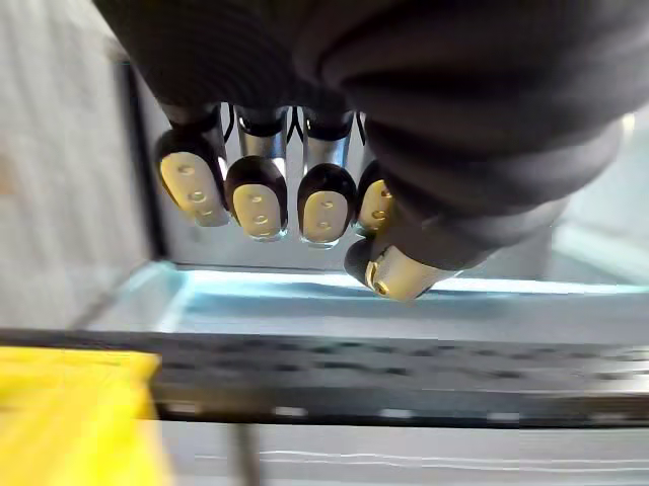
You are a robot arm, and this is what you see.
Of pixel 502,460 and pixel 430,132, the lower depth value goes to pixel 430,132.
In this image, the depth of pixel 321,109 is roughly 3.5 inches.
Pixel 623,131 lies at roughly 2.5 inches from the camera.
